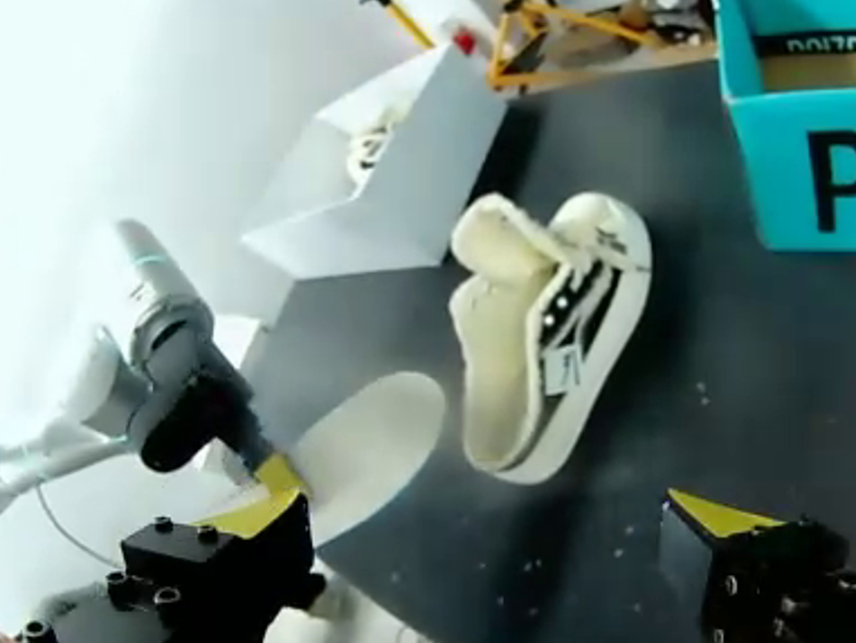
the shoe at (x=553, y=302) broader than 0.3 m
No.
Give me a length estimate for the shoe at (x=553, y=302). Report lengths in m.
0.191
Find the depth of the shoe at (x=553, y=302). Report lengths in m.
0.326
